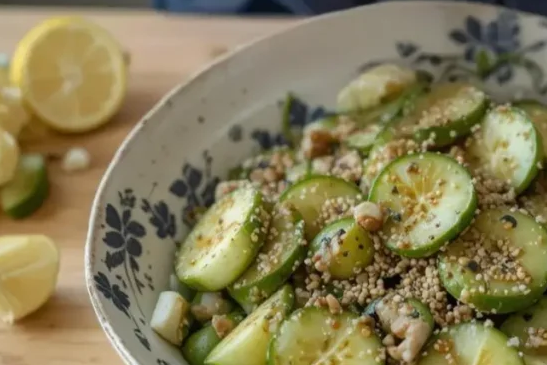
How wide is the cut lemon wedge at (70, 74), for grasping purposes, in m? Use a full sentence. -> Edge to edge, the cut lemon wedge at (70, 74) spans 0.054 metres.
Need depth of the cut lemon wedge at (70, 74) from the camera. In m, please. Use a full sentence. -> Along the camera's viewing axis, the cut lemon wedge at (70, 74) is 0.659 metres out.
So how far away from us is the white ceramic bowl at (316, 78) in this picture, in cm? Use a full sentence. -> Looking through the camera, the white ceramic bowl at (316, 78) is about 60.9 centimetres away.
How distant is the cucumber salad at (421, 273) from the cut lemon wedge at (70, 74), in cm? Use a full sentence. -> From the cut lemon wedge at (70, 74) to the cucumber salad at (421, 273) it is 23.3 centimetres.
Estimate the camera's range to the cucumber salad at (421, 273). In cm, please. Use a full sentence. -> The camera sees the cucumber salad at (421, 273) at a depth of 51.5 centimetres.
